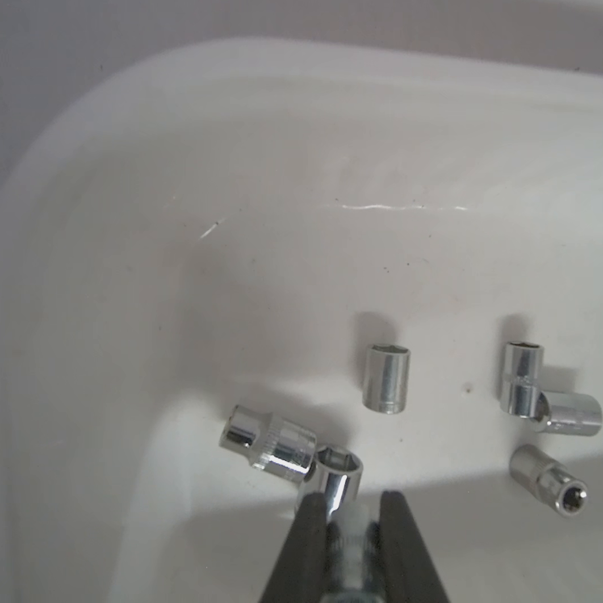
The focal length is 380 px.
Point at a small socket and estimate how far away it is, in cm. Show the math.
Location: (388, 357)
Opposite edges: (383, 412), (388, 344)
Size in the image = √((388 − 383)² + (412 − 344)²) = 68 px
True size ≈ 2.4 cm
Distance from the camera = focal length × true size ÷ size in the image = 380 × 2.4 ÷ 68 = 13.4 cm
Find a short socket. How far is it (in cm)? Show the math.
Location: (277, 445)
Opposite edges: (226, 424), (312, 462)
Size in the image = √((312 − 226)² + (462 − 424)²) = 94 px
True size ≈ 3.3 cm
Distance from the camera = focal length × true size ÷ size in the image = 380 × 3.3 ÷ 94 = 13.3 cm
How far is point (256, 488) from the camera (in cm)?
14.0
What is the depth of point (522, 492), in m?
0.165
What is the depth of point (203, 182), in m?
0.124
